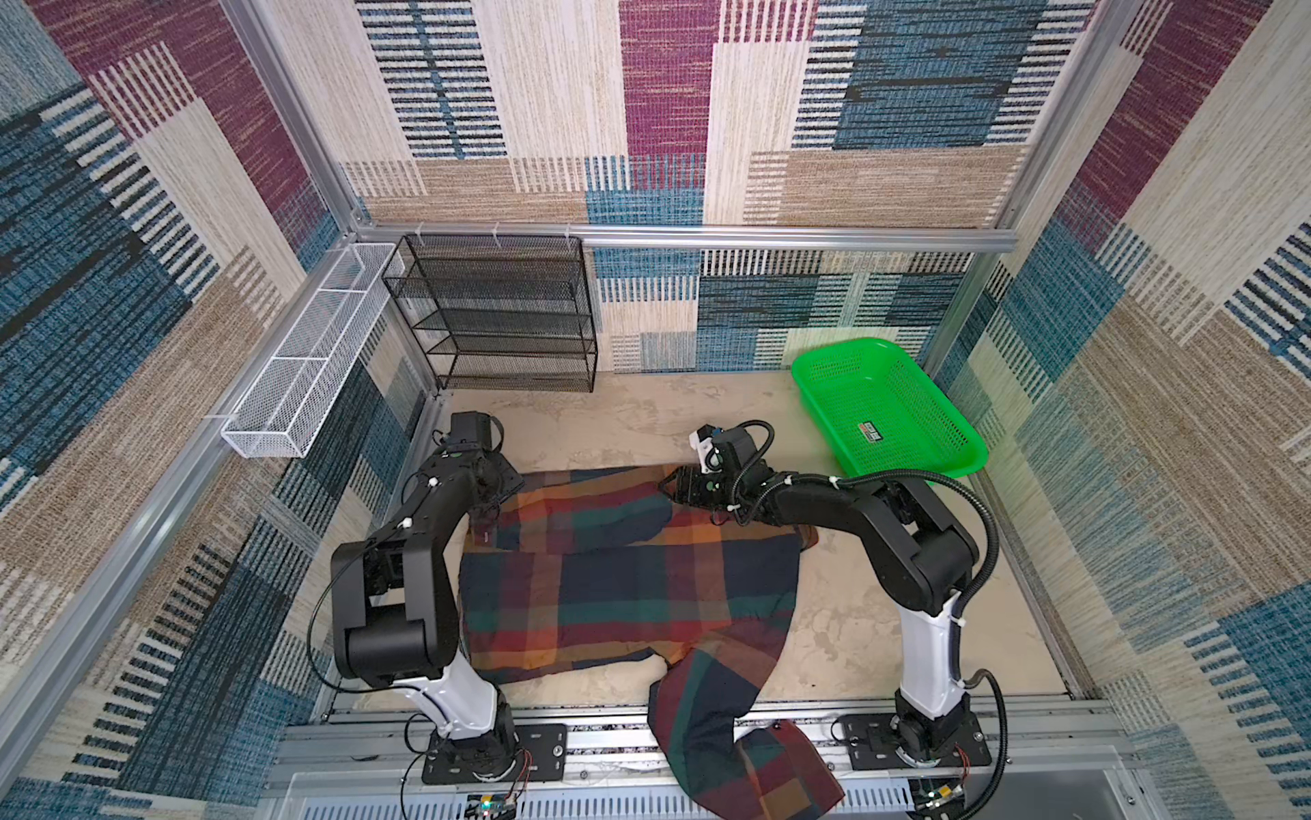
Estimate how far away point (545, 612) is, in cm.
89.0
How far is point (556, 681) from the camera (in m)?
0.815
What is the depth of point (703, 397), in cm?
119.8
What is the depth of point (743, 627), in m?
0.848
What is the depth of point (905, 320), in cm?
117.1
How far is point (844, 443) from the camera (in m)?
0.986
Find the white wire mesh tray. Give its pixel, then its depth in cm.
(291, 399), 73.1 cm
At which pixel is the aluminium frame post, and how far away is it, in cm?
(1003, 229), 96.3 cm
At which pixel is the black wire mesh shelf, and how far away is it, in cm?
(486, 311), 112.8 cm
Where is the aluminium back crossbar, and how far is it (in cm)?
(1003, 237), 96.3 cm
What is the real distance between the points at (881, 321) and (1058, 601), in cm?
63.6
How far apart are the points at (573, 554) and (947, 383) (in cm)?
93.4
